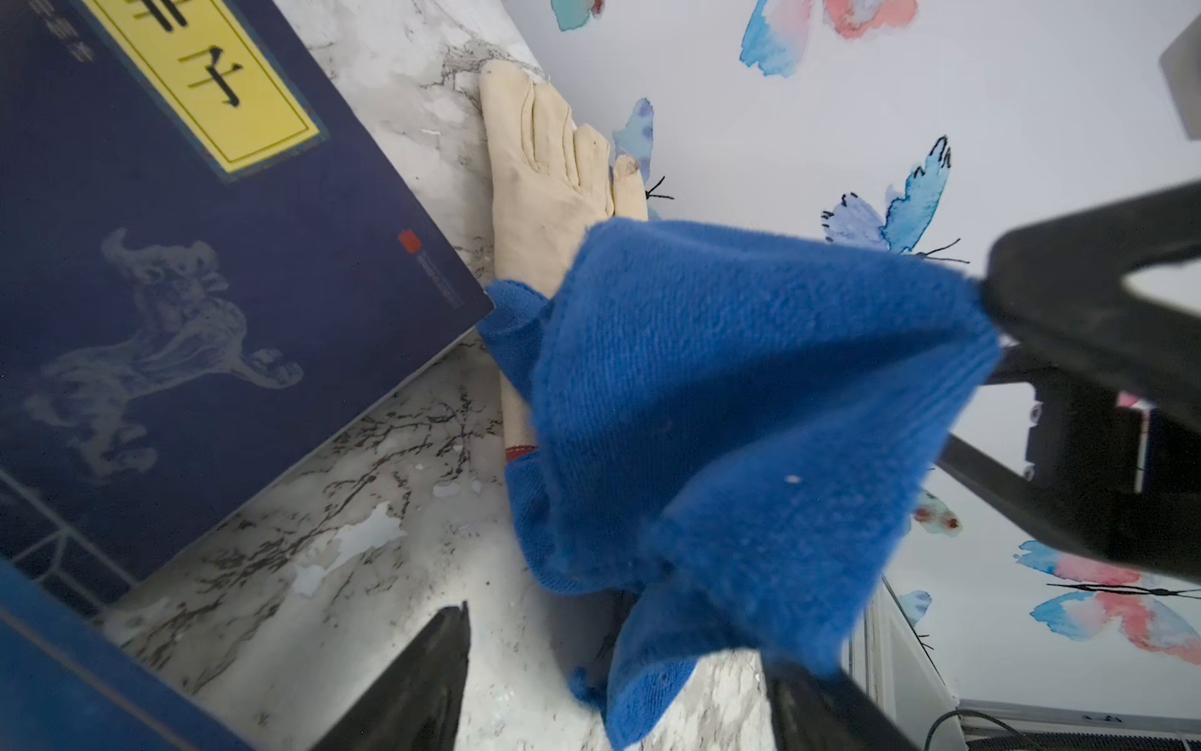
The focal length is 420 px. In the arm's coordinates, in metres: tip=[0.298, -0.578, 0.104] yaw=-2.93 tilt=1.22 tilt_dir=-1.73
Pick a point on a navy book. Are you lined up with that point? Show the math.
Navy book: pixel (235, 280)
Going straight down, the gripper lands at: (440, 641)
Gap right in the picture ≈ -0.090 m
Gap up in the picture ≈ 0.077 m
Picture right, in the arm's axes = (cos(yaw), sin(yaw)) = (cos(-2.93), sin(-2.93)) = (-0.978, -0.210)
Picture up, in the arm's axes = (-sin(yaw), cos(yaw)) = (0.210, -0.978)
Move = gap right · picture right + gap up · picture up = -0.090 · (-0.978, -0.210) + 0.077 · (0.210, -0.978) = (0.104, -0.056) m
Goal = tip + move = (0.298, -0.578) + (0.104, -0.056) = (0.402, -0.634) m
Distance to move = √(0.104² + (-0.056)²) = 0.118 m
Lined up (within 0.02 m)? 0.118 ≥ 0.02, so no
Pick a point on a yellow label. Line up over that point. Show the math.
Yellow label: pixel (185, 40)
Going straight down, the gripper lands at: (440, 641)
Gap right in the picture ≈ -0.124 m
Gap up in the picture ≈ 0.126 m
Picture right, in the arm's axes = (cos(yaw), sin(yaw)) = (cos(-2.93), sin(-2.93)) = (-0.978, -0.210)
Picture up, in the arm's axes = (-sin(yaw), cos(yaw)) = (0.210, -0.978)
Move = gap right · picture right + gap up · picture up = -0.124 · (-0.978, -0.210) + 0.126 · (0.210, -0.978) = (0.148, -0.097) m
Goal = tip + move = (0.298, -0.578) + (0.148, -0.097) = (0.446, -0.675) m
Distance to move = √(0.148² + (-0.097)²) = 0.177 m
Lined up before the move (within 0.02 m)? 0.177 ≥ 0.02, so no
